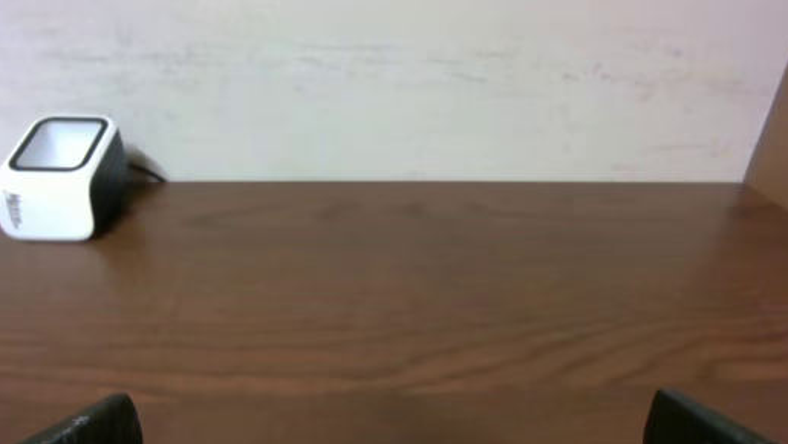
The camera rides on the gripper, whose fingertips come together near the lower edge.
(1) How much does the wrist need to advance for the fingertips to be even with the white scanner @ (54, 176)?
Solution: 33.9cm
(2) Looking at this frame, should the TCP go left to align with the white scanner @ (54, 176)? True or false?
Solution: true
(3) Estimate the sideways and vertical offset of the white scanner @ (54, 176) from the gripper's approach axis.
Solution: 28.6cm to the left, then 3.9cm down
